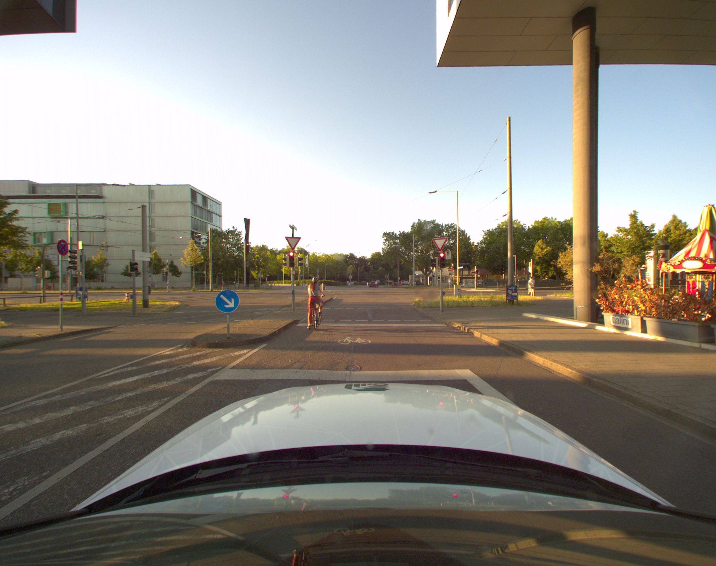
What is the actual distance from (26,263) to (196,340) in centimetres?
5185

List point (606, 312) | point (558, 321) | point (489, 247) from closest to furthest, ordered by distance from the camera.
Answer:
point (606, 312) < point (558, 321) < point (489, 247)

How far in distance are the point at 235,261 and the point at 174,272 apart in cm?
1398

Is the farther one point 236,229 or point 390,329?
point 236,229

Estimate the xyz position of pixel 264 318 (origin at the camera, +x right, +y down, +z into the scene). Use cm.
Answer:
(-434, 161, 1183)

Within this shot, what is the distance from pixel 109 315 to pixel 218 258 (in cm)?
5025

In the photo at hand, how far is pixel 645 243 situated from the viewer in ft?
73.4

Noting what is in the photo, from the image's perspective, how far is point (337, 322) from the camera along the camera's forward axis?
10.8 meters

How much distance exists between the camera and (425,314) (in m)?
13.7

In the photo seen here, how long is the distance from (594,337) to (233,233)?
84.0 metres

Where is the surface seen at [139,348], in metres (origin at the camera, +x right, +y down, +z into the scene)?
(-5.54, 1.65, 6.64)

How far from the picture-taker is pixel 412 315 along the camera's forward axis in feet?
42.5

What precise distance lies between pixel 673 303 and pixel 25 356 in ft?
48.7

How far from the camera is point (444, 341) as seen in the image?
7096mm

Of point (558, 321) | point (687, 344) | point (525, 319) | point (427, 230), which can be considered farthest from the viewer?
point (427, 230)

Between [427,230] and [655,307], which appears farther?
[427,230]

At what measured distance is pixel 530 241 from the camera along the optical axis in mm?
63534

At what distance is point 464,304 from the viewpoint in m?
16.8

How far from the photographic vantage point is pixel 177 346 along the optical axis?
22.3 ft

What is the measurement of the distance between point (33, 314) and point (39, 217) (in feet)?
281

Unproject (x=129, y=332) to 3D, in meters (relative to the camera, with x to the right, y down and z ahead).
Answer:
(-8.09, 1.76, 9.28)

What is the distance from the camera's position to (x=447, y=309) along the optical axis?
1502 centimetres

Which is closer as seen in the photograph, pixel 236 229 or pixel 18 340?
pixel 18 340
